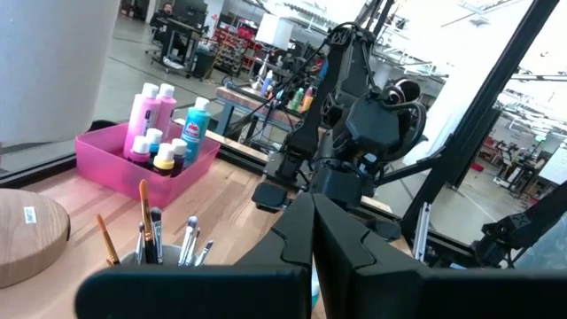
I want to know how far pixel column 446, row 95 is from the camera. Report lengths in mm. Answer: 4456
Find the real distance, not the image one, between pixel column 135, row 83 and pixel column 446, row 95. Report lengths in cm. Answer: 469
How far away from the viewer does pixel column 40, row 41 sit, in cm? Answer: 22
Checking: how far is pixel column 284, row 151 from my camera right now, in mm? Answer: 794
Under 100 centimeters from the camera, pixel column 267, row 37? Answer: No.
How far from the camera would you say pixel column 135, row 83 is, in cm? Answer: 407
